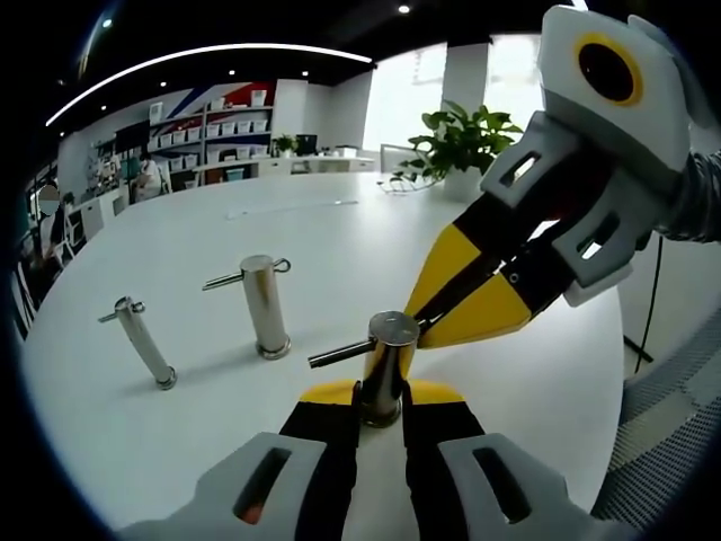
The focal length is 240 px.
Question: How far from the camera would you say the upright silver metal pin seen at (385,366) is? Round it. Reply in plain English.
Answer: The z-distance from the camera to the upright silver metal pin seen at (385,366) is 9 centimetres.

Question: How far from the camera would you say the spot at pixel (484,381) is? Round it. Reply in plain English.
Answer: The spot at pixel (484,381) is at a depth of 14 centimetres.

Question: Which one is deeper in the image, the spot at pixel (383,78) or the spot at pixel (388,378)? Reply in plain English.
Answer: Of the spot at pixel (388,378) and the spot at pixel (383,78), the more remote from the camera is the spot at pixel (383,78).

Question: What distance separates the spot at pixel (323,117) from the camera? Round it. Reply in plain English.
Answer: The spot at pixel (323,117) appears at a camera distance of 471 centimetres.

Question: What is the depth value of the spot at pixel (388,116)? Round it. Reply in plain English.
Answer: In camera coordinates, the spot at pixel (388,116) has a depth of 349 centimetres.

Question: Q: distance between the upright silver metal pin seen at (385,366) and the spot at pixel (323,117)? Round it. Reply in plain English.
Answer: The real-world distance between the upright silver metal pin seen at (385,366) and the spot at pixel (323,117) is approximately 612 centimetres.

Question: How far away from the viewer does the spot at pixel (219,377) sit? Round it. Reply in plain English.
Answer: The camera is separated from the spot at pixel (219,377) by 12 centimetres.

